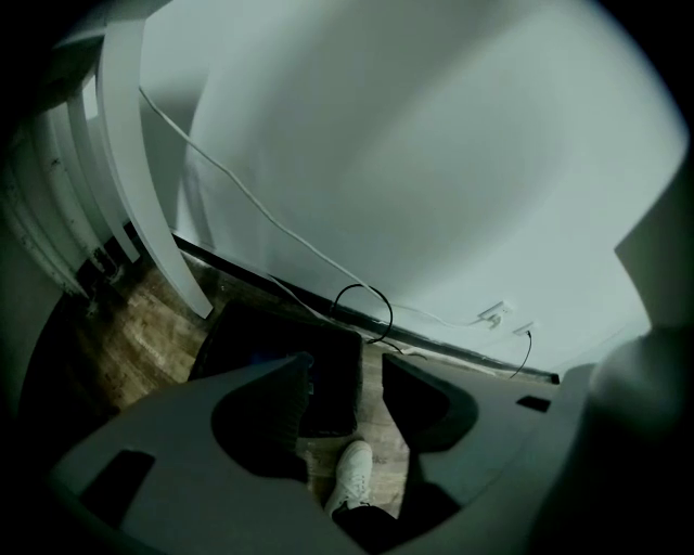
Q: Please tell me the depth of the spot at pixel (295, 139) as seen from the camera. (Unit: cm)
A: approx. 21 centimeters
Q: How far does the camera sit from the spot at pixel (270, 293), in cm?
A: approx. 56 centimeters
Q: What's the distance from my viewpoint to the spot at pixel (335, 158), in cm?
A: approx. 23 centimeters
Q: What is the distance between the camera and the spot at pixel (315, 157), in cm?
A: approx. 23 centimeters
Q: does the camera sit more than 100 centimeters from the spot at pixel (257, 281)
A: no
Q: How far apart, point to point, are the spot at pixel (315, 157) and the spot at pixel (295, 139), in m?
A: approx. 0.05 meters
